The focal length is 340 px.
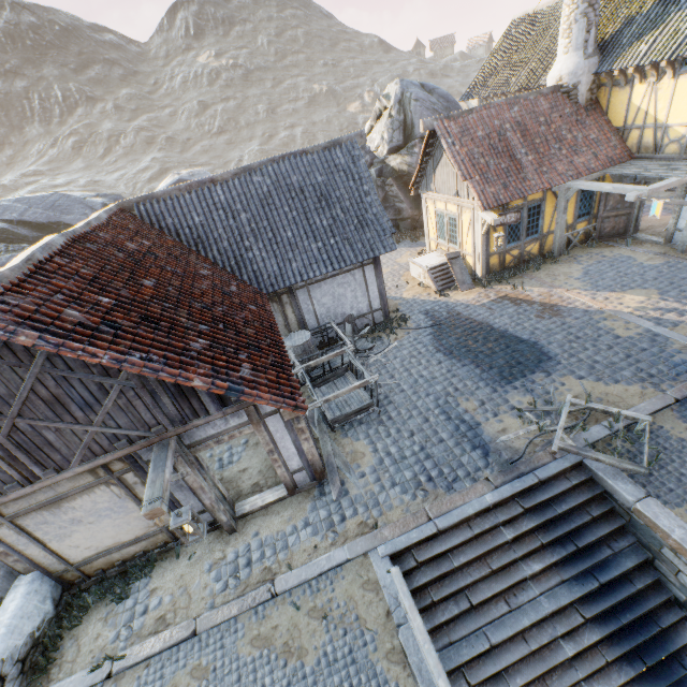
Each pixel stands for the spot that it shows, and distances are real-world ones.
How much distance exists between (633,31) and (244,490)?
19254 mm

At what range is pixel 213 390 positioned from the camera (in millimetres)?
4828

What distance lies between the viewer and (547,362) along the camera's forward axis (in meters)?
9.35

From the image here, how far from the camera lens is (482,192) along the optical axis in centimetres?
1195

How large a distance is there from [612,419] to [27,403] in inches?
417

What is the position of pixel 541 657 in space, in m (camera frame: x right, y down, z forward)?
(3.34, 5.30, 5.79)

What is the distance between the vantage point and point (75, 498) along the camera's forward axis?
6.04m

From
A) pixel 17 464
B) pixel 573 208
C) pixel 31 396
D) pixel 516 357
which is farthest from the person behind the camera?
pixel 573 208

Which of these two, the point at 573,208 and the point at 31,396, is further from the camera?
the point at 573,208

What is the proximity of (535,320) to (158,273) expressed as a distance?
35.2 ft

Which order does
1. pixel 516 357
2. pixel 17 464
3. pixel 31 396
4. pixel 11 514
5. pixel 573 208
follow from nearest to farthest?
pixel 31 396, pixel 17 464, pixel 11 514, pixel 516 357, pixel 573 208

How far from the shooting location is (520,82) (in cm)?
1578

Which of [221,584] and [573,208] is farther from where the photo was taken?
[573,208]

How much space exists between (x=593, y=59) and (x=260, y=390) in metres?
16.6

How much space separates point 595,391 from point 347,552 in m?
6.81

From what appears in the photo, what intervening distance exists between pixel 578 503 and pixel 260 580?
20.5ft

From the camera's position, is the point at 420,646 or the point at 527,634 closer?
the point at 420,646

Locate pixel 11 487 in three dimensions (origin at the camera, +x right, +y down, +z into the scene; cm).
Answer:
(-506, 220, 523)

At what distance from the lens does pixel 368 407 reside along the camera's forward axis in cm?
913

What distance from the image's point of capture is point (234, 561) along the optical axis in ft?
22.3

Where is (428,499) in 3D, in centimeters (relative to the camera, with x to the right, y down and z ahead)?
(173, 316, 696)

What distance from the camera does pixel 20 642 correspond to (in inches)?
232

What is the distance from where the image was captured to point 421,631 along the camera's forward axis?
14.3 feet
